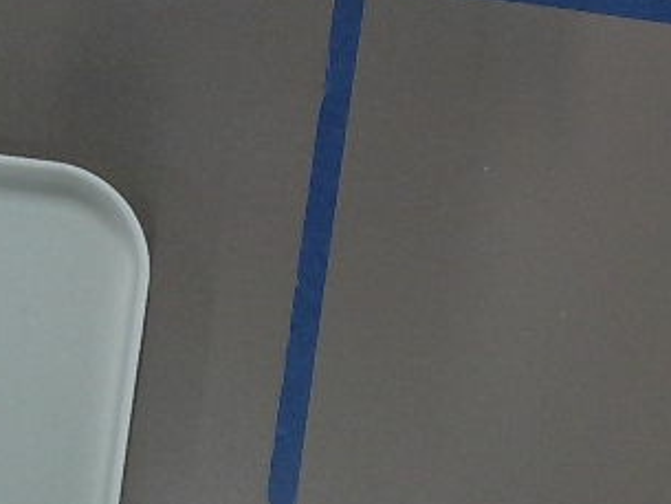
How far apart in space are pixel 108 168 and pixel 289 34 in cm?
7.6

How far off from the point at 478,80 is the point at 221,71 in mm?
88

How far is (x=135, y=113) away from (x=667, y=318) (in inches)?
7.67

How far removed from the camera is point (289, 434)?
349 millimetres

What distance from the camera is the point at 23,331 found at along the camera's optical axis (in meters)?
0.335

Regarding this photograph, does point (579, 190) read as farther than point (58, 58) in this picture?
Yes

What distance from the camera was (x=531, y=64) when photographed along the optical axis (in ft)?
1.147

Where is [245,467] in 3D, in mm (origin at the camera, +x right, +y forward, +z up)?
(-31, 348, -73)

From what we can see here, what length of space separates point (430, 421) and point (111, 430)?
4.25 inches

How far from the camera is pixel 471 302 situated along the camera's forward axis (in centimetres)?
35.3

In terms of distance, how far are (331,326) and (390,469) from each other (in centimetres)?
5.3

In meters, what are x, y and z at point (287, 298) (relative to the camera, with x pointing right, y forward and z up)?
(-0.017, 0.346, -0.016)

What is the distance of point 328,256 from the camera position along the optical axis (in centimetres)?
34.7

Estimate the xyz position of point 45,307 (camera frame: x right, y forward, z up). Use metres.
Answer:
(-0.097, 0.335, -0.018)

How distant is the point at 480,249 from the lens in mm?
352

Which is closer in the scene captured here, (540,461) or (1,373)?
(1,373)

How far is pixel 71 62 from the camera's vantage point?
1.093 ft

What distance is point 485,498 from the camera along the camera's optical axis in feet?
1.172

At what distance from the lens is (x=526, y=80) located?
35.0cm

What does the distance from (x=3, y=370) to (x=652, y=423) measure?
0.725 feet

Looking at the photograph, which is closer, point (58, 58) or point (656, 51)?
point (58, 58)
